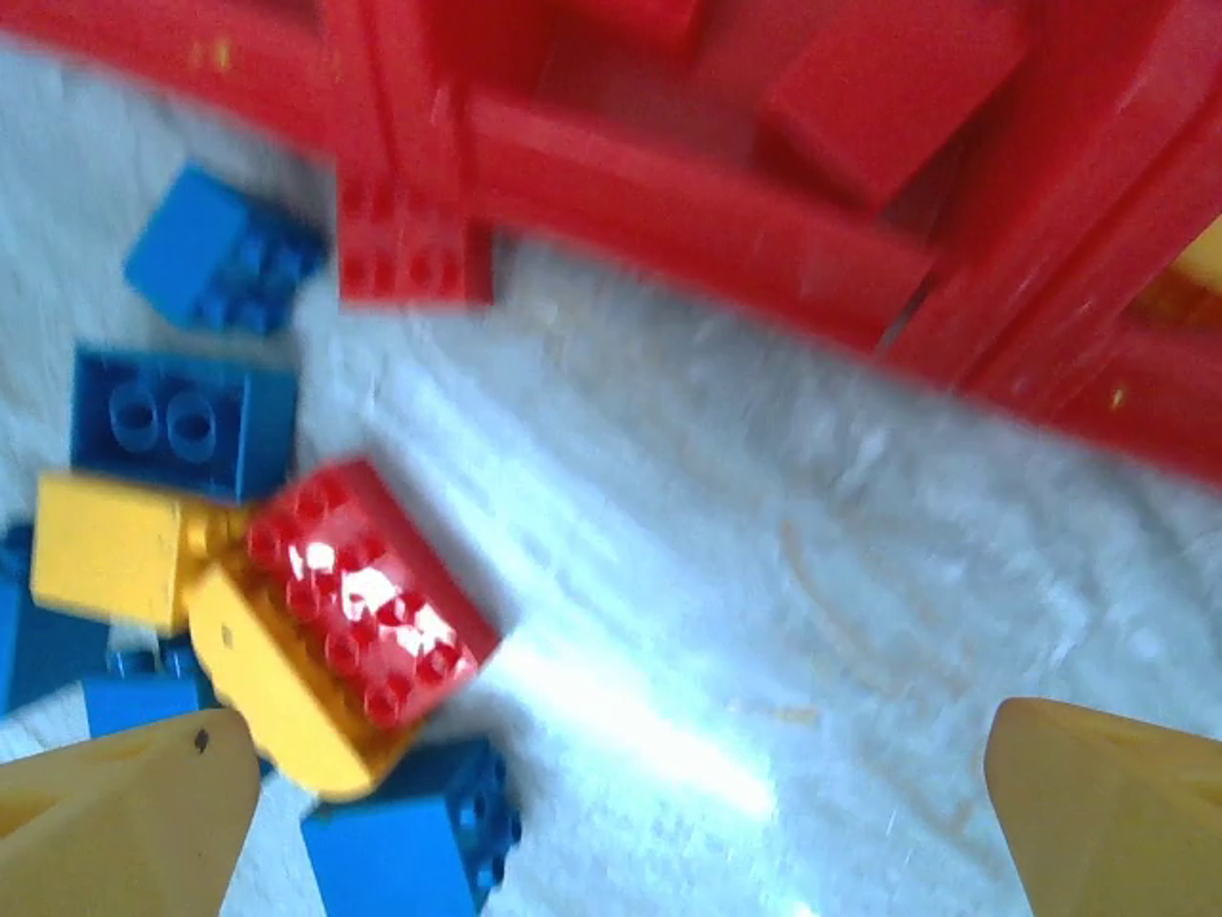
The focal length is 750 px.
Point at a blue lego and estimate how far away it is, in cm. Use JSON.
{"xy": [222, 258], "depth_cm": 16.5}
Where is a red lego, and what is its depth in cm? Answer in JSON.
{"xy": [371, 593], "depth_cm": 18.0}
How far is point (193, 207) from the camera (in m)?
0.164
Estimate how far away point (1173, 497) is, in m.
0.169
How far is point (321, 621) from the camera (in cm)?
18.2
